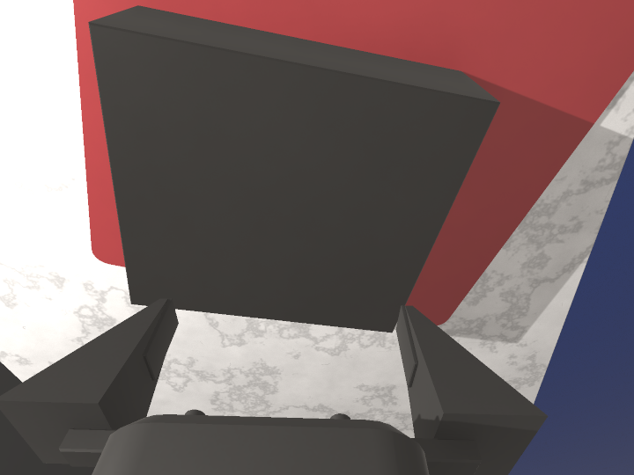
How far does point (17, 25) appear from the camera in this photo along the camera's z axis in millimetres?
214

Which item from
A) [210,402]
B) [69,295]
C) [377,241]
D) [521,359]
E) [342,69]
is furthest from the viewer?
[210,402]

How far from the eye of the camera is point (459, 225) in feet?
0.98

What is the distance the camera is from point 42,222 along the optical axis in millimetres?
294

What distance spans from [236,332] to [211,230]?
0.598 feet

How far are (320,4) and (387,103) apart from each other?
0.08 meters

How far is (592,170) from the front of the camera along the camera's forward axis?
0.902 feet

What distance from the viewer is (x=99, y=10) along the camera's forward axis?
0.21 meters

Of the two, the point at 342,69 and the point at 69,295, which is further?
the point at 69,295

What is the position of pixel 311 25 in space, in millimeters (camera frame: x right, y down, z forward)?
(-3, -119, 214)

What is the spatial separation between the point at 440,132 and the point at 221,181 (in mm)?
116

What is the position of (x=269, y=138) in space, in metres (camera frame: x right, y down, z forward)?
(-0.024, -0.049, 0.191)

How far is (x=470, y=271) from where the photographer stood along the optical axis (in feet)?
1.08

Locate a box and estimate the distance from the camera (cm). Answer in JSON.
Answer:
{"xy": [277, 167], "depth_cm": 20.0}

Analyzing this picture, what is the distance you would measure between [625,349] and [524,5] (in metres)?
2.20

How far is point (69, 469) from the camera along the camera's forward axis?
691 mm

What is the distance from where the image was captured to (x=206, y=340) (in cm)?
38.3

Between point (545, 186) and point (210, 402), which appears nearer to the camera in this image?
point (545, 186)
